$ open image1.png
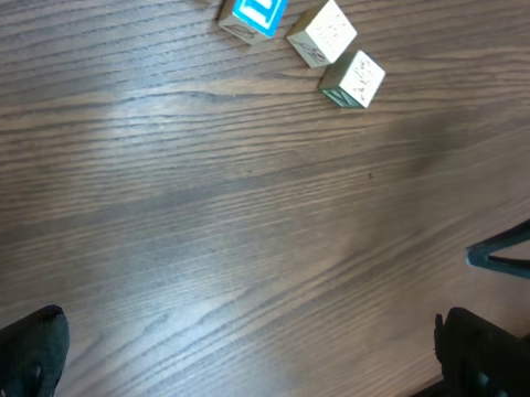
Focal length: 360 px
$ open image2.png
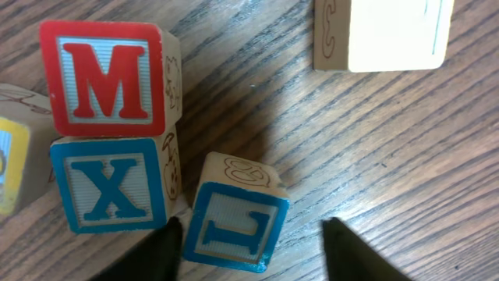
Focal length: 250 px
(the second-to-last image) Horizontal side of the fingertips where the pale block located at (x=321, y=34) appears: right
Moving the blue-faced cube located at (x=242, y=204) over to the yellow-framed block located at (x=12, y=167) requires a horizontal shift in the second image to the left.
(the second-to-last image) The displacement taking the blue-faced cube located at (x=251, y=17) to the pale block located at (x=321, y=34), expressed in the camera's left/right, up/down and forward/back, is 4.7 cm to the right, 0.1 cm down and 2.1 cm forward.
